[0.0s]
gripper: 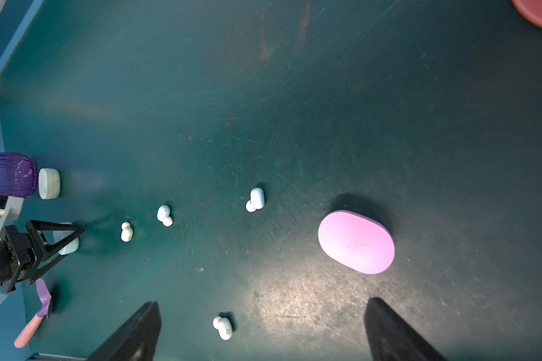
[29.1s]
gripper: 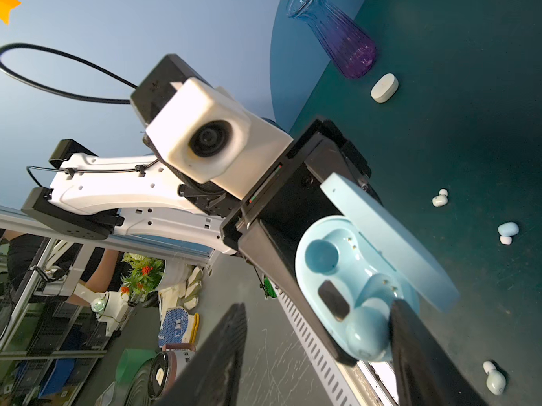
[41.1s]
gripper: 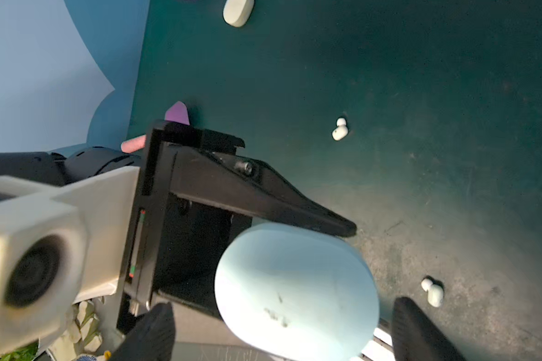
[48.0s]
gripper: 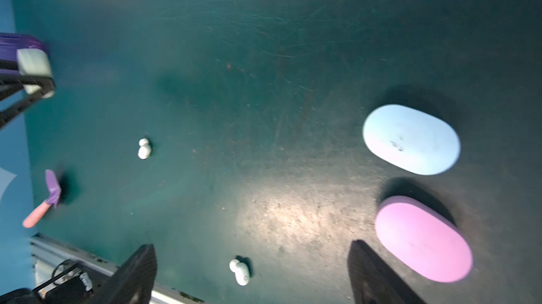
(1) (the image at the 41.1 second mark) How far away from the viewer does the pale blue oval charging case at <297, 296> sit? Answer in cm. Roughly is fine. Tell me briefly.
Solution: About 11 centimeters from the camera.
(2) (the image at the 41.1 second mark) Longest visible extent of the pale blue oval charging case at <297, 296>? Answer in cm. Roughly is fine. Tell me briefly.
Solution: About 6 centimeters, I think.
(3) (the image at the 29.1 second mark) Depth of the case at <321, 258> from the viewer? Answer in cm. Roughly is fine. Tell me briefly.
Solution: Maybe 12 centimeters.
